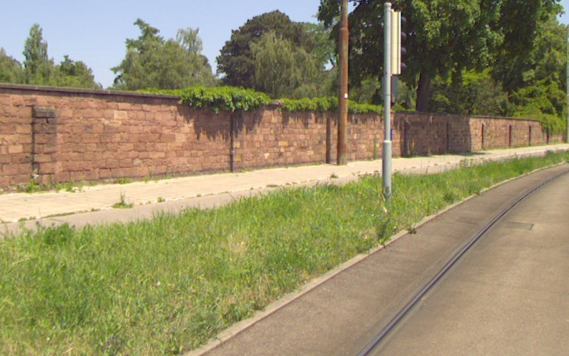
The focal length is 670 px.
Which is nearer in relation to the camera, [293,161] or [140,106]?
[140,106]

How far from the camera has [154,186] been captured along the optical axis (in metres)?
14.4

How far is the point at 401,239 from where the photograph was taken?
29.2ft

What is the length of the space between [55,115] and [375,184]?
6414mm

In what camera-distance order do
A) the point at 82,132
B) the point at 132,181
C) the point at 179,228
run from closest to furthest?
the point at 179,228, the point at 82,132, the point at 132,181

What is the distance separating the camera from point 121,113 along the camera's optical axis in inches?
583

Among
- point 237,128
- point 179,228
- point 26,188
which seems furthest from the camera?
point 237,128

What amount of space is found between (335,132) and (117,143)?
1112cm

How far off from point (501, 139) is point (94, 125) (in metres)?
36.3

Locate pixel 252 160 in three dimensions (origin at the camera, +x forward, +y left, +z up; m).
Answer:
(19.55, 0.96, 0.51)

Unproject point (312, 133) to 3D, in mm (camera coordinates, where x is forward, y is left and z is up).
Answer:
(22799, -929, 1458)

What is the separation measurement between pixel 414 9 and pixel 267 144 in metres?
12.5

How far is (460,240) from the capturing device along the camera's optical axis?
365 inches

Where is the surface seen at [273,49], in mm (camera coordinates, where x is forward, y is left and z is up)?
(75861, 1365, 14049)

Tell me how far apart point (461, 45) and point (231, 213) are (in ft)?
84.4

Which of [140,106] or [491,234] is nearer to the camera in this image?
[491,234]

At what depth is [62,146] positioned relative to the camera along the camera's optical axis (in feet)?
43.8

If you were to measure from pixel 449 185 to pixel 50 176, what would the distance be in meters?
8.62

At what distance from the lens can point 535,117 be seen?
5496cm

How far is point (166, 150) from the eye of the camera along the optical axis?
16220 mm

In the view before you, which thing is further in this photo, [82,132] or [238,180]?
[238,180]

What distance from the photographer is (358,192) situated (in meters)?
12.0

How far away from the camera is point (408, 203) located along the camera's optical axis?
11699mm
